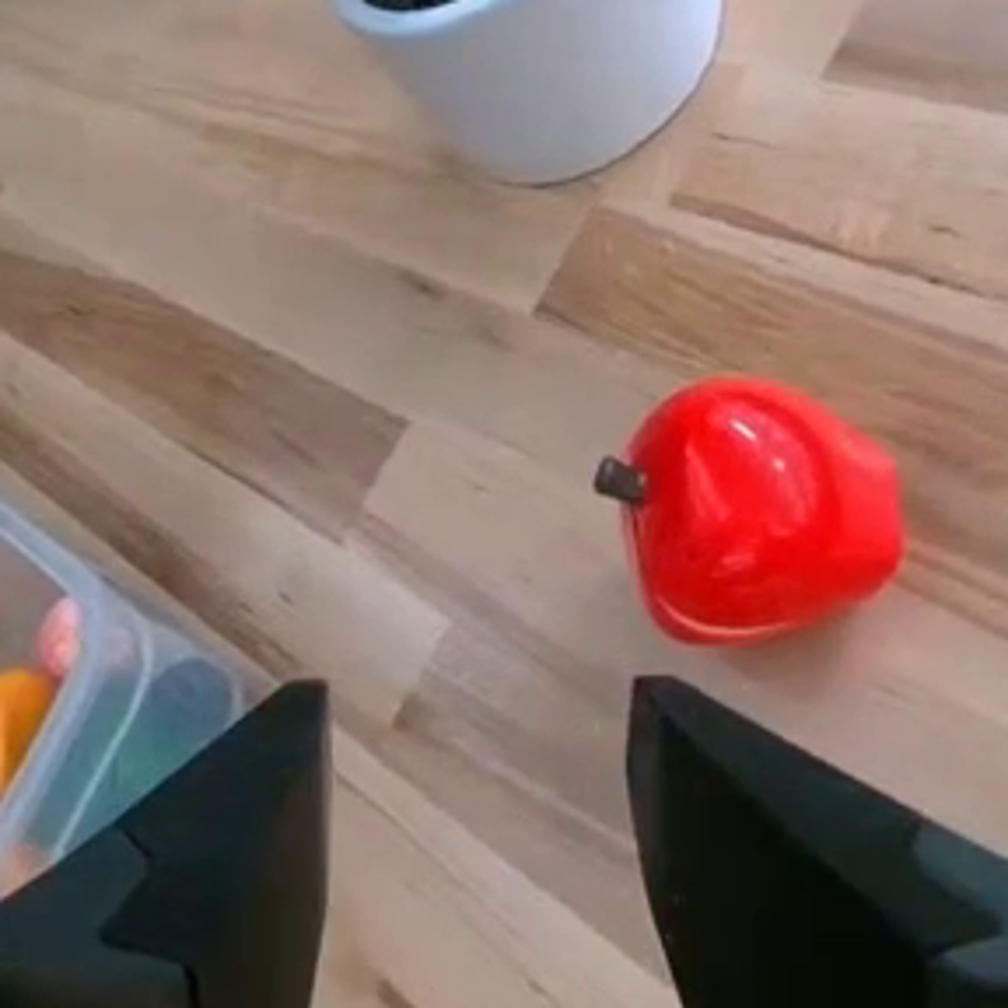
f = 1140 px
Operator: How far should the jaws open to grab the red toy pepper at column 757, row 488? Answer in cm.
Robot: 5.8 centimetres
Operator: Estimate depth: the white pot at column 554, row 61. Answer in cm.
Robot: 29.9 centimetres
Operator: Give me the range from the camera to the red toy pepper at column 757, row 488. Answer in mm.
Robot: 232 millimetres
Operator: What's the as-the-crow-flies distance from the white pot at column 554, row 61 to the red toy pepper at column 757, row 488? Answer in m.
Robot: 0.138 metres
